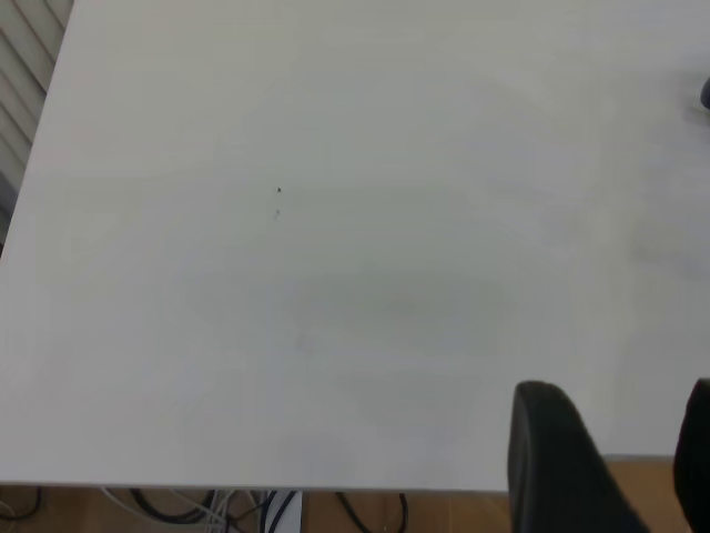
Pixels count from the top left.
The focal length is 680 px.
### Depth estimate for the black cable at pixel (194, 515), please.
around 148.2 cm

